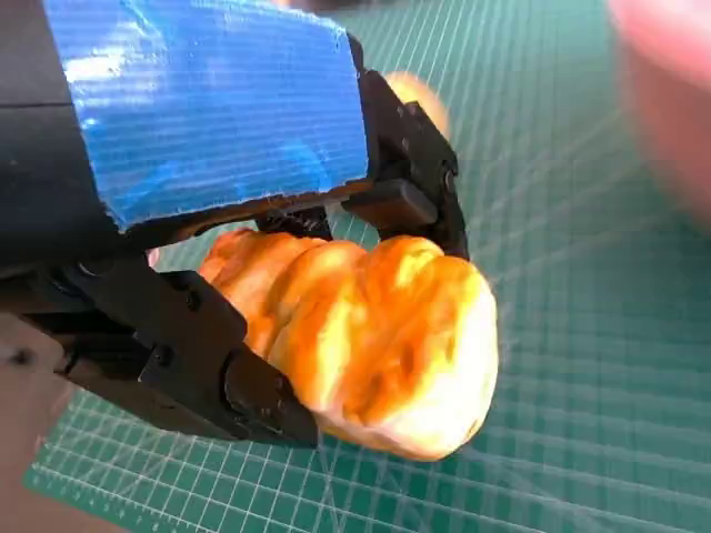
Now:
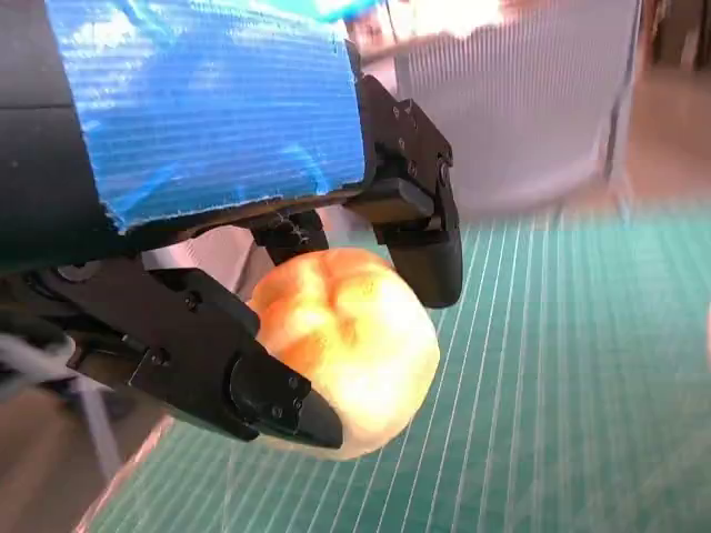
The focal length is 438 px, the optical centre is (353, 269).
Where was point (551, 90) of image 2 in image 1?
out of view
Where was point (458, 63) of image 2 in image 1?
out of view
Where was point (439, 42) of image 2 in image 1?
out of view
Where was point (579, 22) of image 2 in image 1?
out of view
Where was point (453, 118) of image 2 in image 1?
out of view
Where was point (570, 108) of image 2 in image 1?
out of view
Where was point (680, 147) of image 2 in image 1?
out of view
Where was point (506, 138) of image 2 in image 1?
out of view
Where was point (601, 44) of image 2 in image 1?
out of view
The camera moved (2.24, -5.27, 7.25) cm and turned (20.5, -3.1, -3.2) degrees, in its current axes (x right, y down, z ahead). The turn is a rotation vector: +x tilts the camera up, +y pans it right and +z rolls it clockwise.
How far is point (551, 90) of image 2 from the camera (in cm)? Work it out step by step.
In image 1: out of view, so can't triangulate
Depth by eye ≈ 81.5 cm
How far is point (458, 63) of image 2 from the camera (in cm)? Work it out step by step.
In image 1: out of view, so can't triangulate
Depth by eye ≈ 79.5 cm
